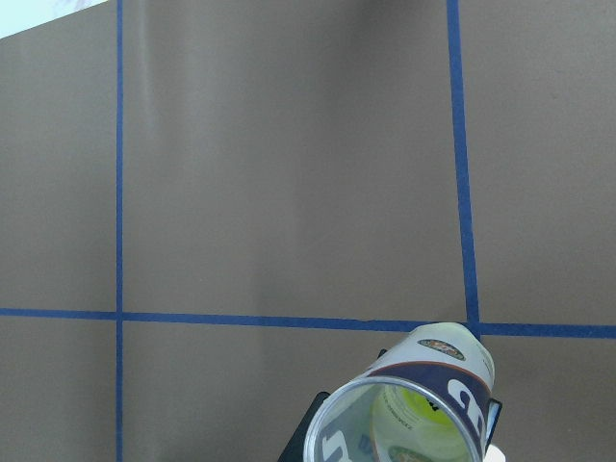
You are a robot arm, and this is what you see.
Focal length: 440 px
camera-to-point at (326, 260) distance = 0.43 m
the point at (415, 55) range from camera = 0.41 m
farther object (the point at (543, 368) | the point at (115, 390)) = the point at (115, 390)
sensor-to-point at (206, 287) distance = 0.49 m
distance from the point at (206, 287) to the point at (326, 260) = 0.14 m
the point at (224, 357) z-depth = 0.47 m
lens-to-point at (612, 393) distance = 0.33 m
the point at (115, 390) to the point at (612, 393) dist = 0.50 m
